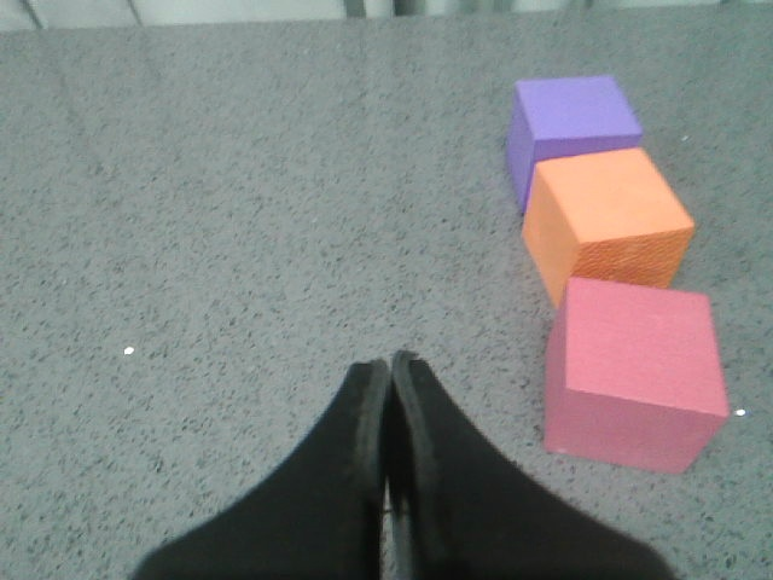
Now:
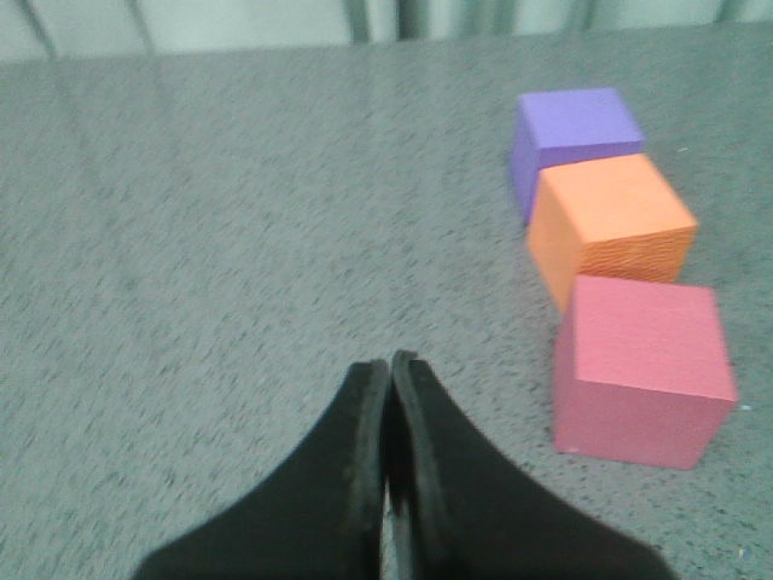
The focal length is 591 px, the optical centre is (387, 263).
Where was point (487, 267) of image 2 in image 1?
[480, 258]
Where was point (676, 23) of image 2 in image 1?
[682, 4]
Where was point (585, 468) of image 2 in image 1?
[573, 469]
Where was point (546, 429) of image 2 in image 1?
[536, 428]
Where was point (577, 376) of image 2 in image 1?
[569, 385]
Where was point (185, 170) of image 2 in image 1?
[174, 149]
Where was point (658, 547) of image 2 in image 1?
hidden
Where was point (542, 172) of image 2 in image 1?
[538, 165]
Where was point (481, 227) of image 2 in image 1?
[476, 216]
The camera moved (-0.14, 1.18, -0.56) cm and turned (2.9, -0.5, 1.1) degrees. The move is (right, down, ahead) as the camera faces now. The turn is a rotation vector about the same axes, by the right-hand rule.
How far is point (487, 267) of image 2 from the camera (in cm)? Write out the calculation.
In image 1: (480, 258)
Lens distortion: small
With the camera's turn undone = (480, 258) rotated by (-2.9, 0.5, -1.1) degrees = (486, 286)
Parallax in y = 286 − 267 = 19 px
Pixels from centre = 286 − 263 = 23 px
Depth = (focal length × move down − pixels from centre × move ahead) / parallax = (591 × 1.18 − 23 × (-0.56)) / 19 = (697.38 − (-12.88)) / 19 = 710.26 / 19 = 37.4 cm
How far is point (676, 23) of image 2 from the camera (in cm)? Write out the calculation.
In image 1: (682, 4)
Lens distortion: small
With the camera's turn undone = (682, 4) rotated by (-2.9, 0.5, -1.1) degrees = (678, 32)
Parallax in y = 32 − 23 = 9 px, too small to triangulate
Estimated depth ≈ 58.1 cm
